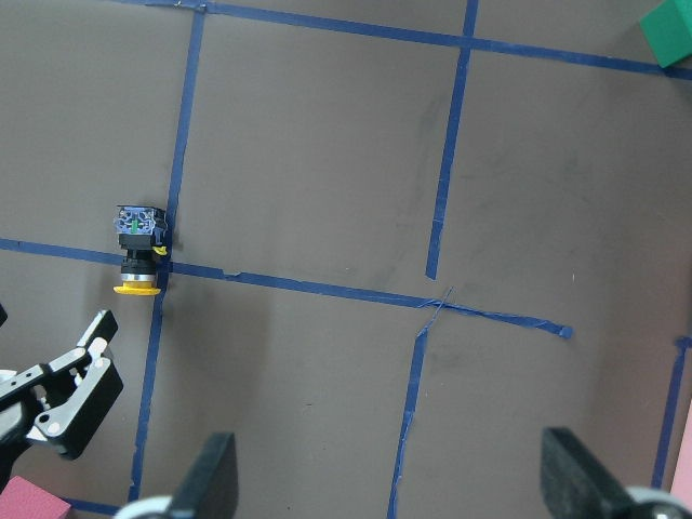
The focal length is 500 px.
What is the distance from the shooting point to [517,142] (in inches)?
17.69

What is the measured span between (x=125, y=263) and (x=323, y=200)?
18.0cm

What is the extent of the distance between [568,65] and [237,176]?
1.023ft

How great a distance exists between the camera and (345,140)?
1.484 feet

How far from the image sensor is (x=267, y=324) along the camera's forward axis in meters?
0.461

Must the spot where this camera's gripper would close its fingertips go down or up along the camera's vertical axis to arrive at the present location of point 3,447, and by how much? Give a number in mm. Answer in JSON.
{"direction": "down", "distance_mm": 45}

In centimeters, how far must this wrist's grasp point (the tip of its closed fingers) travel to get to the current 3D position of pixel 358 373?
30.5

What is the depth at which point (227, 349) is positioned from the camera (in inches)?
18.24

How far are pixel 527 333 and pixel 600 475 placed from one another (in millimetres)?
356

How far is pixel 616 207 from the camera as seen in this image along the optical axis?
17.72 inches

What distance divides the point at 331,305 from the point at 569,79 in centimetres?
29.3

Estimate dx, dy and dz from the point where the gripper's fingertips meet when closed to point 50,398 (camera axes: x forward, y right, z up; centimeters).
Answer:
(16.4, -20.5, -3.1)

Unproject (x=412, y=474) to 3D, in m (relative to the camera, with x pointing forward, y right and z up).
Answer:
(0.465, 0.060, -0.197)

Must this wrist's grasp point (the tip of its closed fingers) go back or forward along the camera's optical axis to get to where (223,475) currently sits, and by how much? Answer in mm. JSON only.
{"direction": "back", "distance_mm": 29}

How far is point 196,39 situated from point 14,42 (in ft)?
0.550

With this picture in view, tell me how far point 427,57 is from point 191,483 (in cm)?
41.9

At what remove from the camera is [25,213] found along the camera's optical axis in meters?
0.462

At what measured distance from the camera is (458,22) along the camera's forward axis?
445 mm

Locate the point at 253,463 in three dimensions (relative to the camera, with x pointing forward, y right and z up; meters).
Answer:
(0.467, -0.087, -0.188)

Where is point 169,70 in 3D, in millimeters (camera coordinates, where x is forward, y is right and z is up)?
(453, -161, 172)

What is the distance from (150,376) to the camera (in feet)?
1.529

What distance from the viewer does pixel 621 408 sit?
45.9 cm
